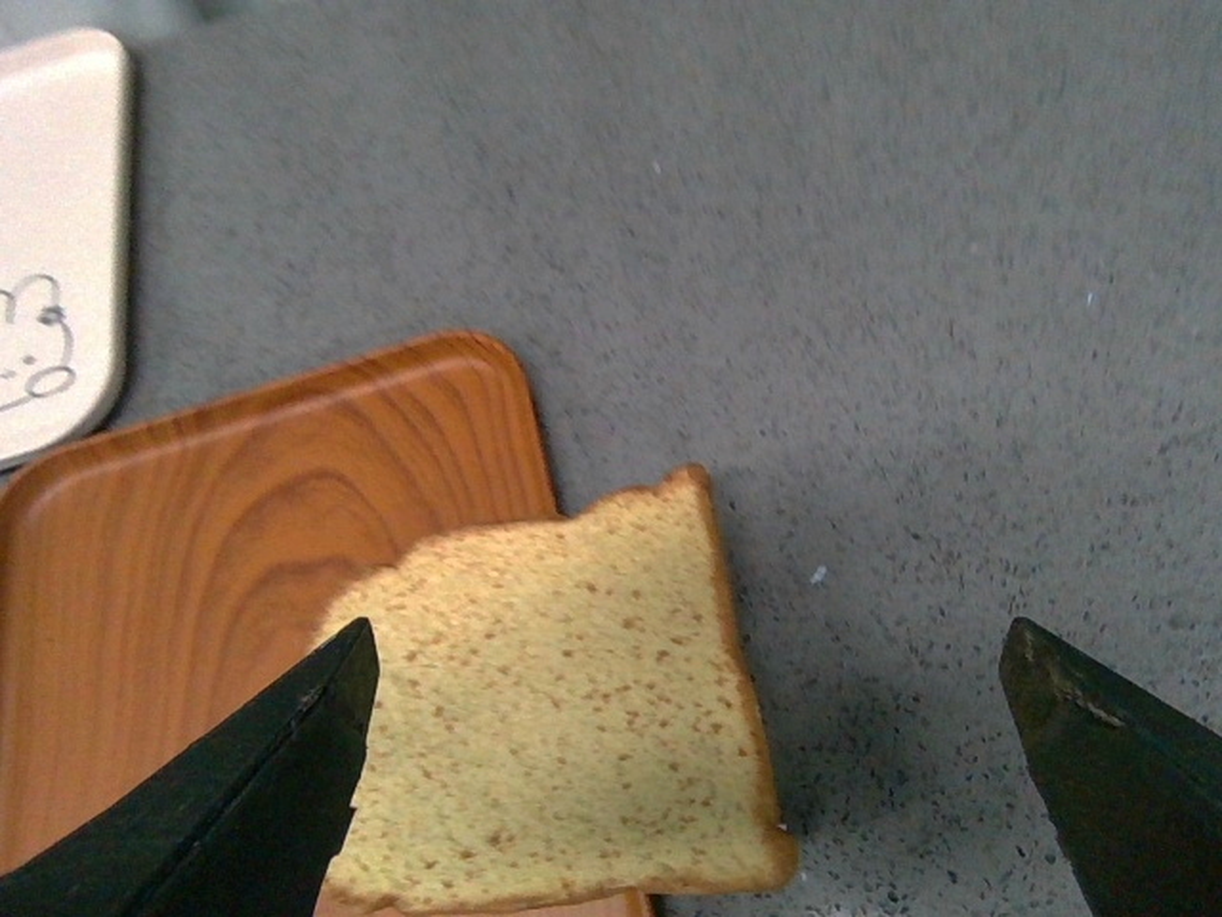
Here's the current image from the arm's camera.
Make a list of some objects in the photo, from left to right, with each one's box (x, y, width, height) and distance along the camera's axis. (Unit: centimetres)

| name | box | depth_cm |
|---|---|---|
| brown wooden tray | [0, 332, 556, 539] | 28.8 |
| white plastic tray | [0, 31, 132, 437] | 41.5 |
| bread slice | [319, 466, 477, 447] | 21.6 |

